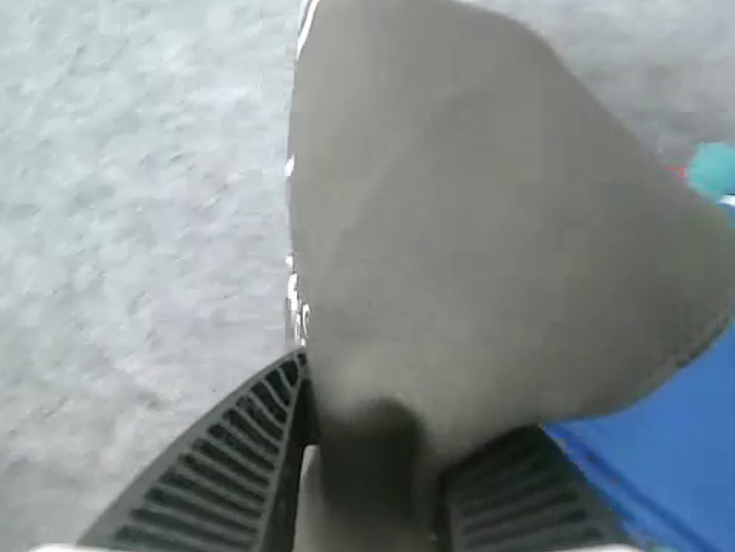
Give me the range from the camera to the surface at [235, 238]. The camera's distance to the surface at [235, 238] comes out to 0.325 m.
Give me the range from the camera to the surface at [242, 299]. The camera's distance to the surface at [242, 299] comes out to 0.319 m.
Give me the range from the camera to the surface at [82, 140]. The camera's distance to the surface at [82, 140] comes out to 0.348 m.
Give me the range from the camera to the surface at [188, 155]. The camera's distance to the surface at [188, 155] comes out to 0.337 m.
